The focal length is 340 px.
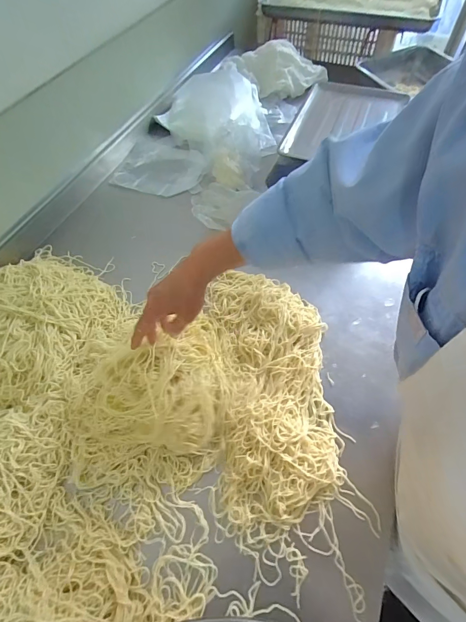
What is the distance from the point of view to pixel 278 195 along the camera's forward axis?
0.375 meters

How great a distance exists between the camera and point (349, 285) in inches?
26.17

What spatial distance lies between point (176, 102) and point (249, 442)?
0.931 metres

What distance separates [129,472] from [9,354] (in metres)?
0.272

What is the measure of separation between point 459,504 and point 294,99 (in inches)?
46.20

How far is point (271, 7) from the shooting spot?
112.2 centimetres

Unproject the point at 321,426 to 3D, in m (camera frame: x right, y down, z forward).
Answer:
(0.136, 0.178, 0.522)

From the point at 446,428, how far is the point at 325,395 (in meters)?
0.335

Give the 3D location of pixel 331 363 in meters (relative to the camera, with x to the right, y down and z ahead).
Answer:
(0.169, 0.090, 0.580)

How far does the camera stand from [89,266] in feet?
2.360

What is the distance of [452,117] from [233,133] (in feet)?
2.317

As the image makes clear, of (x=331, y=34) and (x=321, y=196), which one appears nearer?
(x=321, y=196)

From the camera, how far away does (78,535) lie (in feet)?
1.464

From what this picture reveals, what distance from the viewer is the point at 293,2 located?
45.35 inches

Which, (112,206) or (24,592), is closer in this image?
(24,592)

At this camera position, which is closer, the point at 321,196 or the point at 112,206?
the point at 321,196

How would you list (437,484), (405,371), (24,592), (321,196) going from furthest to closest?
(24,592), (321,196), (405,371), (437,484)

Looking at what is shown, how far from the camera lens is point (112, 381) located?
0.491 metres

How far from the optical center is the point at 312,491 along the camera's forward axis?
1.537ft

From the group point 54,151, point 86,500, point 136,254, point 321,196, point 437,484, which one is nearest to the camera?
point 437,484

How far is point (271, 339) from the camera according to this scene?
0.575m

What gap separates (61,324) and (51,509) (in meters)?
0.280

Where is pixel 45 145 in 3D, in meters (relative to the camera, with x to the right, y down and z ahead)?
(-0.454, -0.400, 0.822)
